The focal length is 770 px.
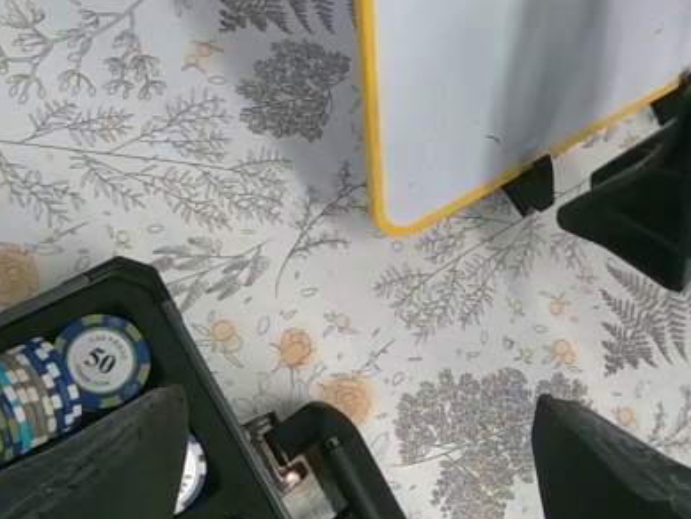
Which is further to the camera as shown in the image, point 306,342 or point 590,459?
point 306,342

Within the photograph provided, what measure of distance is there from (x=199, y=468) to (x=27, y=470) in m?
0.23

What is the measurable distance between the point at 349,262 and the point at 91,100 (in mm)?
155

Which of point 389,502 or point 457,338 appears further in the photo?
point 457,338

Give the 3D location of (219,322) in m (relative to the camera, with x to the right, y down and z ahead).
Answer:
(-0.063, 0.033, 0.389)

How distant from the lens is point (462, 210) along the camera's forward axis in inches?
17.77

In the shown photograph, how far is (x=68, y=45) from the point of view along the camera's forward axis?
39.7 centimetres

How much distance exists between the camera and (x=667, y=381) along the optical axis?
472mm

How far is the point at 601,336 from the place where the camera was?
1.518 ft

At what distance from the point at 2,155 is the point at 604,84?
1.071 feet

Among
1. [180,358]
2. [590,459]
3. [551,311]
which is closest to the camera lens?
[590,459]

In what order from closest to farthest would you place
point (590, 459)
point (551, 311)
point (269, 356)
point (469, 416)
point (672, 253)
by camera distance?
point (590, 459), point (672, 253), point (269, 356), point (469, 416), point (551, 311)

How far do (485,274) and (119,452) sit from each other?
0.36 meters

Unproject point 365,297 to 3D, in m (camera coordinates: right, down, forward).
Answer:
(0.011, 0.021, 0.418)

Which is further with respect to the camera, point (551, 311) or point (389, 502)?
point (551, 311)

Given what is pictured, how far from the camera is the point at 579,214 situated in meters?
0.39

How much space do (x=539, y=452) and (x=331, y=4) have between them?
36.3 centimetres

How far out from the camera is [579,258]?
1.544 feet

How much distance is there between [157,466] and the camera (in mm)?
128

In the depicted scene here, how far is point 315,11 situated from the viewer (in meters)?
0.45

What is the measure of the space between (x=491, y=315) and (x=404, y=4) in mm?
192

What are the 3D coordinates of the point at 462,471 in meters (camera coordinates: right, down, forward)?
(0.065, 0.118, 0.413)

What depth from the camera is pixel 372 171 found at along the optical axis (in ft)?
1.21
